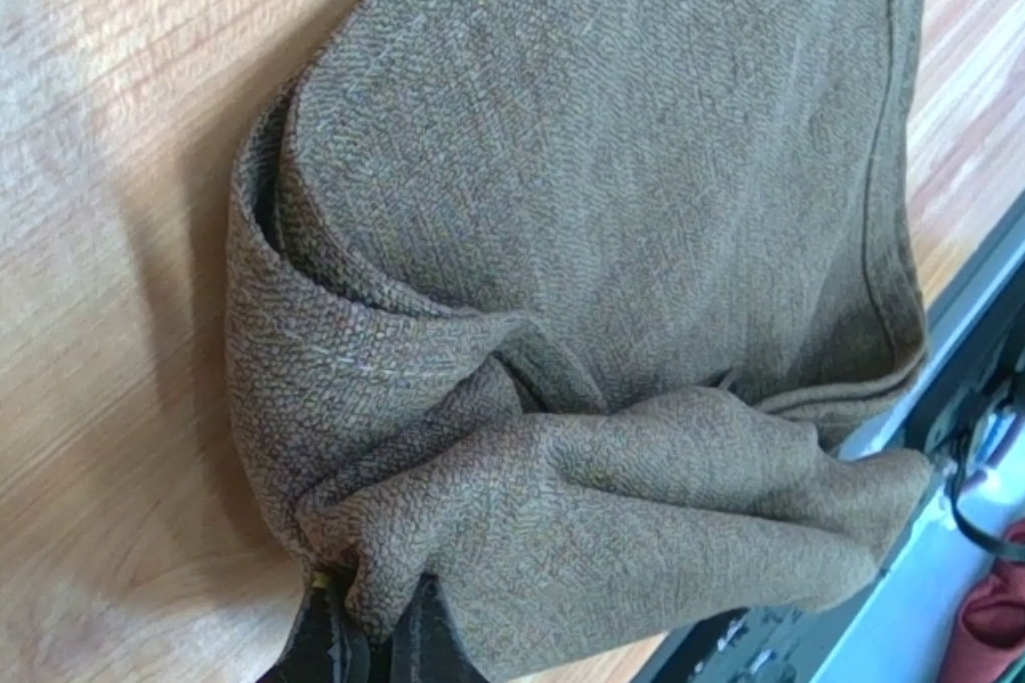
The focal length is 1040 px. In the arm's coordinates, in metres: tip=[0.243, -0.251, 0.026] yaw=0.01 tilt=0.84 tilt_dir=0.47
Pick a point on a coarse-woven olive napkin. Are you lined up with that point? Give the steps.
Coarse-woven olive napkin: at (597, 171)
Spot straight below the gripper: (283, 537)
Error right in the image ≈ 0.066 m
Error up in the image ≈ 0.046 m
Image right, in the arm's axes = (cos(yaw), sin(yaw)) = (cos(0.01), sin(0.01)) = (1.000, 0.010)
Image up, in the arm's axes = (-sin(yaw), cos(yaw)) = (-0.010, 1.000)
Move = error right * image right + error up * image up = 0.066 * (1.000, 0.010) + 0.046 * (-0.010, 1.000) = (0.066, 0.047) m
New position = tip + move = (0.243, -0.251) + (0.066, 0.047) = (0.309, -0.204) m
Length of the move = sqrt(0.066^2 + 0.047^2) = 0.081 m
Lined up (within 0.02 m)? 0.081 >= 0.02, so no
